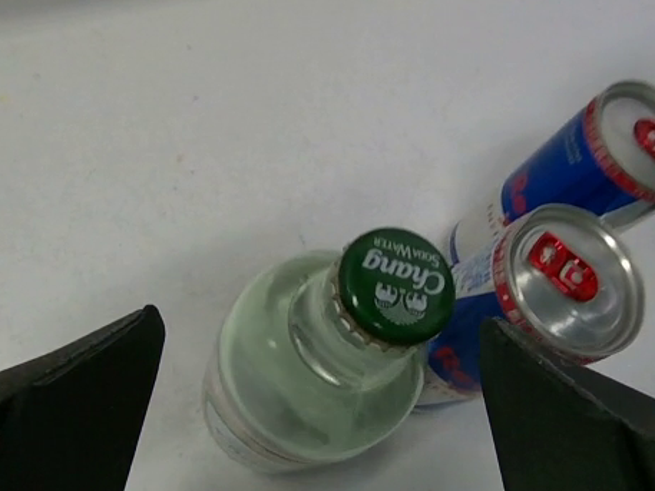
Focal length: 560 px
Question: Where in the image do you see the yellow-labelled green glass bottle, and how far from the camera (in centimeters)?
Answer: Yellow-labelled green glass bottle not visible.

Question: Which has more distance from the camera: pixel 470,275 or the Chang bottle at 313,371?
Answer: pixel 470,275

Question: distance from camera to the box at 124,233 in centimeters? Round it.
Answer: Not in frame.

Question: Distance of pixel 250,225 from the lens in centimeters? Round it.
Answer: 30

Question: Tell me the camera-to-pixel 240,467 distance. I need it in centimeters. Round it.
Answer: 25

